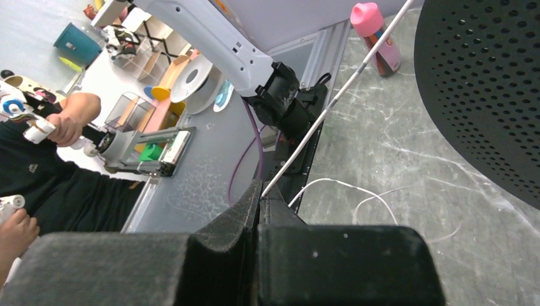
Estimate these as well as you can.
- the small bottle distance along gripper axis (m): 0.33
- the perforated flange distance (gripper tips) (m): 0.11
